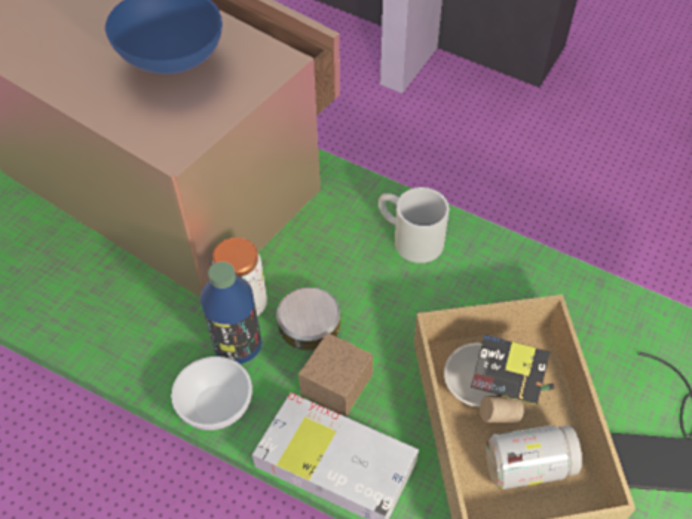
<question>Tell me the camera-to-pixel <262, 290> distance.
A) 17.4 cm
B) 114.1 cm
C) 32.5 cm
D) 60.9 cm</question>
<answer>B</answer>
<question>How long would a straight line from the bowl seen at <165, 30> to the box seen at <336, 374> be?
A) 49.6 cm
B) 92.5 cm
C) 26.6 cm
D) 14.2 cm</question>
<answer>A</answer>
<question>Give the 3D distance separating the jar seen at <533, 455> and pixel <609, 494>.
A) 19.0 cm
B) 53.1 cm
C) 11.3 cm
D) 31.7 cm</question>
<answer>C</answer>
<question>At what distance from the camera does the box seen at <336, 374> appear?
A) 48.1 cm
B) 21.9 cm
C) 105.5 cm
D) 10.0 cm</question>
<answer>C</answer>
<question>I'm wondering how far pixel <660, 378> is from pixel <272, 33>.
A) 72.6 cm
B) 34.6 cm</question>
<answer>A</answer>
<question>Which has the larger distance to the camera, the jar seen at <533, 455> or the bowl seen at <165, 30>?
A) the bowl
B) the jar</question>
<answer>A</answer>
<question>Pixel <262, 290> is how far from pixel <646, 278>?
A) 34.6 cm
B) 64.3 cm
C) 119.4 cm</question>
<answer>C</answer>
